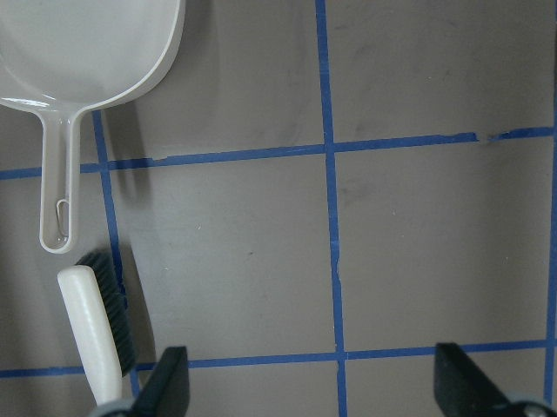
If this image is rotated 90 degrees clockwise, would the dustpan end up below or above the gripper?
Above
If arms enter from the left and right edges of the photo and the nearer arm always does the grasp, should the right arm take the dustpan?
No
